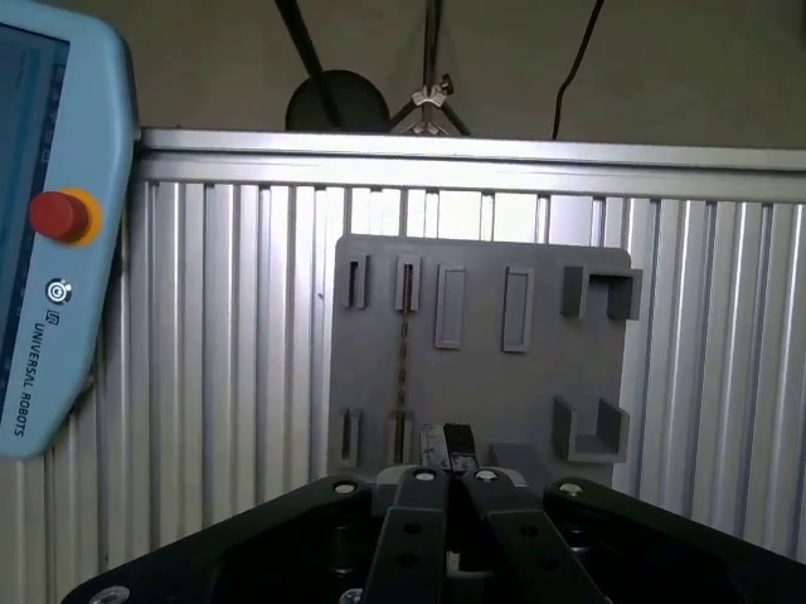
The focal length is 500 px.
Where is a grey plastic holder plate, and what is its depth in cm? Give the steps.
Pixel: (516, 324)
Opposite edges: (332, 353), (621, 366)
Span in the image = sqrt((621 - 332)**2 + (366 - 353)**2) = 289 px
Physical span ~ 20.5 cm
Depth = focal length * physical span / span in the image = 500 * 20.5 / 289 = 35.5 cm
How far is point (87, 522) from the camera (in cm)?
37.2
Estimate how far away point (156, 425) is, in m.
0.37
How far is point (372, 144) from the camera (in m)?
0.35
